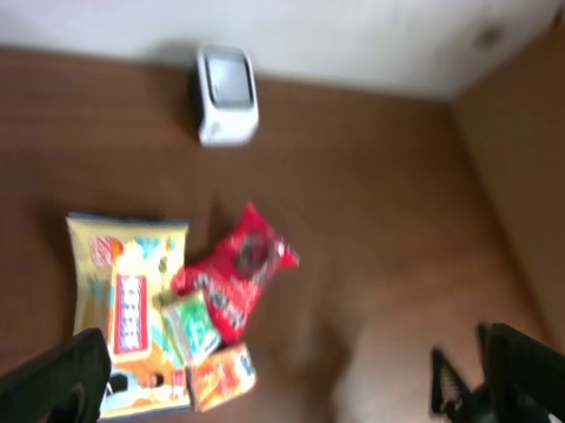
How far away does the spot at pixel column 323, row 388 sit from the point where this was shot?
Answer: About 54.4 cm
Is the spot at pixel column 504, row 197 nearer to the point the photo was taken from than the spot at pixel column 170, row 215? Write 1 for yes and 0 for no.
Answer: 0
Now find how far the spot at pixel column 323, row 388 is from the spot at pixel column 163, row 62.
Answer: About 55.2 cm
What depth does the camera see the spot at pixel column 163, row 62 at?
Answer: About 61.0 cm
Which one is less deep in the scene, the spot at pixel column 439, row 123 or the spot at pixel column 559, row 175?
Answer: The spot at pixel column 559, row 175
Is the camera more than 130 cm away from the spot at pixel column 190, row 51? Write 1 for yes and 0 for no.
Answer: 0
